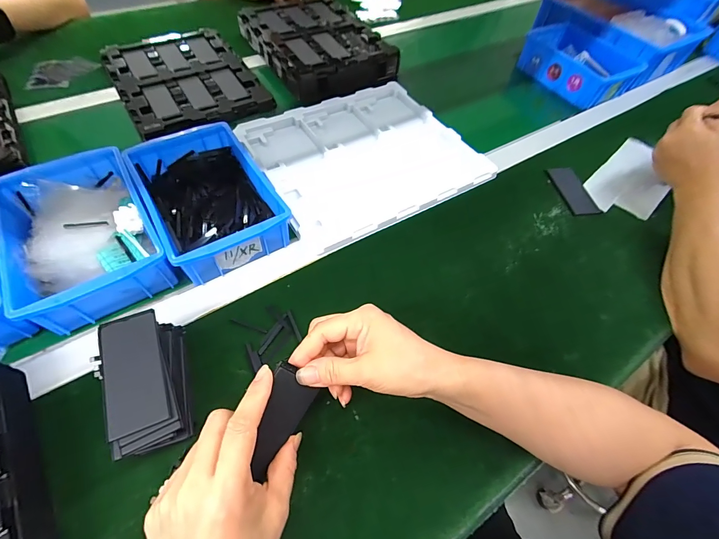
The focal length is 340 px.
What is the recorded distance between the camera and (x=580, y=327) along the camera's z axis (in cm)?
39.0

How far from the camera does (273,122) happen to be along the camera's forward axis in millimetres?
554

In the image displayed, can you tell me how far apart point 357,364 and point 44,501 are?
273mm

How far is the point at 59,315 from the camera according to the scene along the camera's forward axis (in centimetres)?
33.0

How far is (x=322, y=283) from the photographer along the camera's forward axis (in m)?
0.398

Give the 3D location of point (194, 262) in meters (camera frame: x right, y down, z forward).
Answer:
(-0.173, -0.008, 0.354)

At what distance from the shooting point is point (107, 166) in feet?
1.386

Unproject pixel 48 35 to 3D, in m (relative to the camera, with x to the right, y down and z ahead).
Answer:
(-0.613, -0.460, 0.664)

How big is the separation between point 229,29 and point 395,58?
383mm

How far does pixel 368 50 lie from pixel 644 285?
0.606 meters

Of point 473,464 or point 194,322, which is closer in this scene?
point 473,464

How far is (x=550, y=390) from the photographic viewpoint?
0.280m

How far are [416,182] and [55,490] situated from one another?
51.0 cm

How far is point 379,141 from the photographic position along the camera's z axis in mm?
555

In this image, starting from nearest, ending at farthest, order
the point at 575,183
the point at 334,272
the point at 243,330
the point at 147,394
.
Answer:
the point at 147,394 → the point at 243,330 → the point at 334,272 → the point at 575,183

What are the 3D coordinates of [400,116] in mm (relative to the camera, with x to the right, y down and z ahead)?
(72, -270, 596)

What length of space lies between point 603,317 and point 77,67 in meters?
0.927

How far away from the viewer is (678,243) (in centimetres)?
44.6

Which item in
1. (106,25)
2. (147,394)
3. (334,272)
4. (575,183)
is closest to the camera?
(147,394)

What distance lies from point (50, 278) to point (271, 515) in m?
0.335

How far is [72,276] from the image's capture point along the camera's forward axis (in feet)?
1.177

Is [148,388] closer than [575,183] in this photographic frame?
Yes

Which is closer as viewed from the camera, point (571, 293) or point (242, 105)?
point (571, 293)
